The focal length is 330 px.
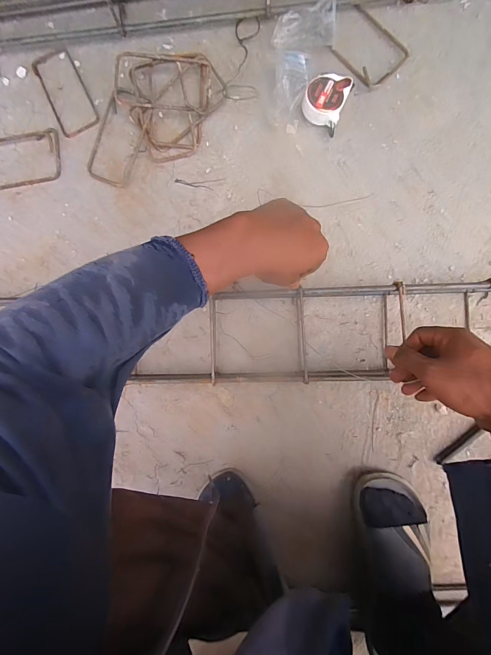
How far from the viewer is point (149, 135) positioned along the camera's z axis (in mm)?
558

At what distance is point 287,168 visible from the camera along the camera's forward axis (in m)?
0.552

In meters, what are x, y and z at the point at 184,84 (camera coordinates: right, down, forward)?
(-0.102, -0.405, 0.554)

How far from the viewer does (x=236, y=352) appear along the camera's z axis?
557 mm

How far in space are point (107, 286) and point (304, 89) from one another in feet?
1.529

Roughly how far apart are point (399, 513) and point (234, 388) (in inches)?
11.96

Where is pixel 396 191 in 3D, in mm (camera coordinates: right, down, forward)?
(248, -223, 546)

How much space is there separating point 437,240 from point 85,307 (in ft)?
1.769

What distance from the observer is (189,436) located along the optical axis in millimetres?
559

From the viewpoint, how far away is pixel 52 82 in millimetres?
579

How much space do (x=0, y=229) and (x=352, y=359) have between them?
638 mm

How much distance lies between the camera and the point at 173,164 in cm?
56.3

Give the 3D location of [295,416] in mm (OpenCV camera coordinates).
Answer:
(82, 147, 551)

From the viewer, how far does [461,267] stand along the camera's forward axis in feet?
1.772

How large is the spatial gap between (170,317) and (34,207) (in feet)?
1.473

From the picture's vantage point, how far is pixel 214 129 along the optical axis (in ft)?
1.839

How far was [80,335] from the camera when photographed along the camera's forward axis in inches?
9.99

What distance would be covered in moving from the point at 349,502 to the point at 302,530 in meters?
0.092
